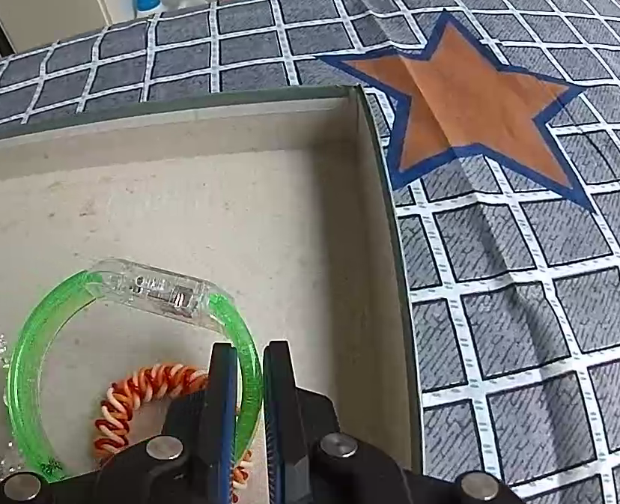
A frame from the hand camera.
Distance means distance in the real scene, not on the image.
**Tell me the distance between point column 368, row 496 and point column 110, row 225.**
0.168 m.

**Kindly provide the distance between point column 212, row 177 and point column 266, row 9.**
0.156 m.

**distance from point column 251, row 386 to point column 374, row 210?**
0.076 m.

